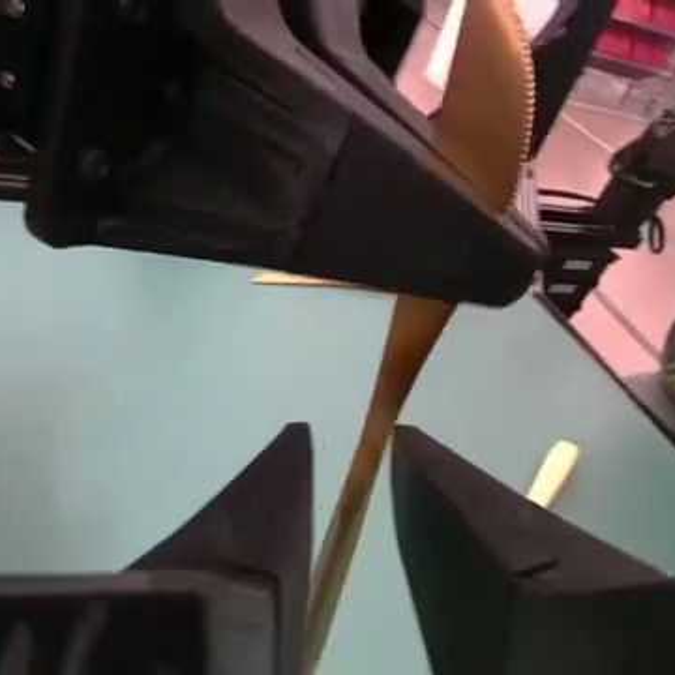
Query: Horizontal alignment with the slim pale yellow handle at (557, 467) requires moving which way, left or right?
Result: Right
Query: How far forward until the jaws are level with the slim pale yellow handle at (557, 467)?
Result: 11.3 in
